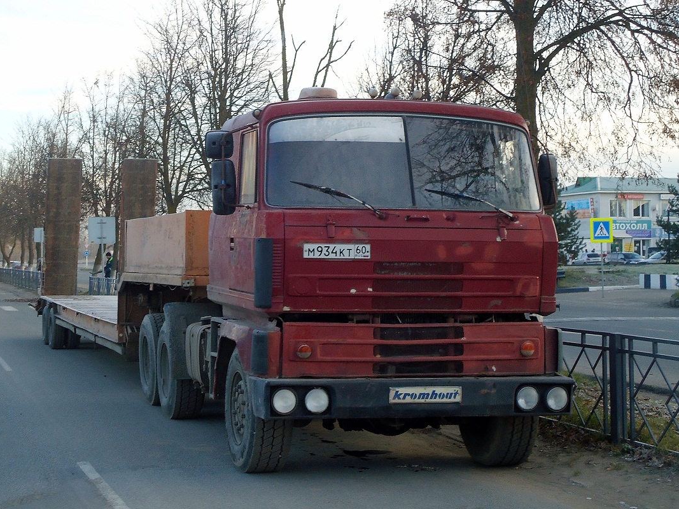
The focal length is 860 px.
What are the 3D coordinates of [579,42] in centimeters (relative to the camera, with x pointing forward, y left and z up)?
(1160, -325, 287)

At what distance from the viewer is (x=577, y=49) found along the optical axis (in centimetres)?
1164

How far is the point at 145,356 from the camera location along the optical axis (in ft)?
32.9

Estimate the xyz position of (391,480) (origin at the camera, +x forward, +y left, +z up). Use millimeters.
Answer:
(6270, -382, -1652)

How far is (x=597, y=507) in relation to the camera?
557 cm

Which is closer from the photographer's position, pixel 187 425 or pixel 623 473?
pixel 623 473

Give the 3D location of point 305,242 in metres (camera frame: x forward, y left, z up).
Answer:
(5.78, 0.23, 0.08)

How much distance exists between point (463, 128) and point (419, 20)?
6224mm

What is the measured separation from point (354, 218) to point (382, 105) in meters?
0.96

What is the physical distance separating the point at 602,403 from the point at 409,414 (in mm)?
2254

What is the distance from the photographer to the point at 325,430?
837 cm

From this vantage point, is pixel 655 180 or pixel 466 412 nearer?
pixel 466 412

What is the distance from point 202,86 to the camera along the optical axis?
82.5 ft

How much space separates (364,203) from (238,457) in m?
2.17

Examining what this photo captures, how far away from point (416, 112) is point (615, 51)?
6432 mm

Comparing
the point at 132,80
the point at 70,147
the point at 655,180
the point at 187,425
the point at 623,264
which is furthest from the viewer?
the point at 623,264

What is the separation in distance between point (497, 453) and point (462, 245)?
174cm

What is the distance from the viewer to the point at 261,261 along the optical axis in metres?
5.77

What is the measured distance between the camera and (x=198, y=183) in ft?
90.7

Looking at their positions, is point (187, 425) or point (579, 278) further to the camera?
point (579, 278)

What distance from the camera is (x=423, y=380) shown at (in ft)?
19.1

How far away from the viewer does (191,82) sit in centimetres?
2518

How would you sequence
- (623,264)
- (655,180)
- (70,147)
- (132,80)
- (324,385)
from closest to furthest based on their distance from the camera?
1. (324,385)
2. (655,180)
3. (132,80)
4. (70,147)
5. (623,264)
